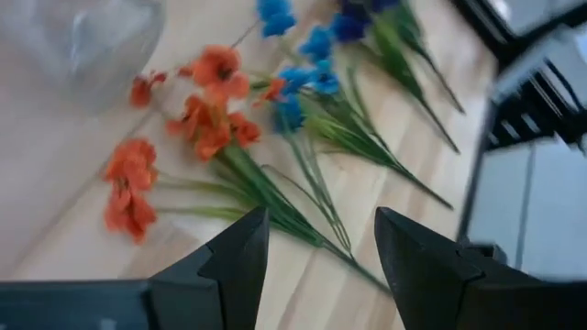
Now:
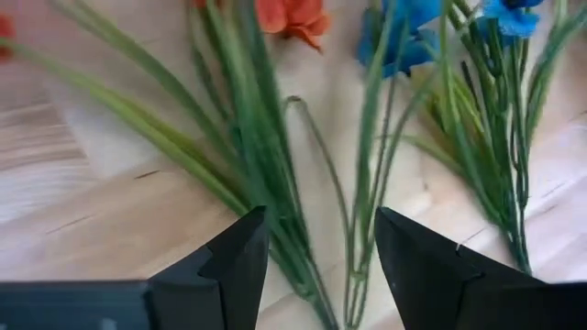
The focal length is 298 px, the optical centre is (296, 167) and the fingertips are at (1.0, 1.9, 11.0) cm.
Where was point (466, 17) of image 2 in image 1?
[310, 90]
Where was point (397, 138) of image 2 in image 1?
[314, 154]
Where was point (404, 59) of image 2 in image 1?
[297, 123]
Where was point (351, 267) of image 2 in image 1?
[330, 220]
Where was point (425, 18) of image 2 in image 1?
[294, 106]
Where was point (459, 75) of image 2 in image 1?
[322, 113]
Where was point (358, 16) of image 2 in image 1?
[269, 119]
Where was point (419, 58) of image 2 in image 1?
[301, 119]
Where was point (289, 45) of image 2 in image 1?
[248, 146]
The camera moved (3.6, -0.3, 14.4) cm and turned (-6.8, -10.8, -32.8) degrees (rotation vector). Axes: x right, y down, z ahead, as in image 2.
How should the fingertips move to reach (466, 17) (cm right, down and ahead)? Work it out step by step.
Same point in image 1: (310, 90)
Lens distortion: small
With the camera's turn undone = (310, 90) rotated by (6.8, 10.8, 32.8) degrees = (420, 87)
Parallax in y = 87 − 17 = 70 px
Pixels from centre = 87 − 167 = -80 px
Depth = (focal length × move down − pixels from centre × move ahead) / parallax = (298 × (-0.3) − (-80) × 14.4) / 70 = (-89.4 − (-1152)) / 70 = 1062.6 / 70 = 15.2 cm
Right of the camera = (x − centre x) × depth / focal length = (466 − 296) × 15.2 / 298 = 8.7 cm
Down from the camera = (y − centre y) × depth / focal length = (17 − 167) × 15.2 / 298 = -7.7 cm
From the fingertips = (right, down, depth) − fingertips = (8.7, -7.7, 15.2) − (1.0, 1.9, 11.0) = (7.7, -9.6, 4.2) cm
Would closing now pinch that exact spot? no
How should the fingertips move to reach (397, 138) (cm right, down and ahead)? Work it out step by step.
Same point in image 1: (314, 154)
Lens distortion: small, but the parallax is too slight for a reliable depth
Estimated depth ≈ 15.6 cm
Right of the camera = (x − centre x) × depth / focal length = (397 − 296) × 15.6 / 298 = 5.3 cm
Down from the camera = (y − centre y) × depth / focal length = (138 − 167) × 15.6 / 298 = -1.5 cm
From the fingertips = (right, down, depth) − fingertips = (5.3, -1.5, 15.6) − (1.0, 1.9, 11.0) = (4.3, -3.4, 4.6) cm
Would closing now pinch that exact spot? no
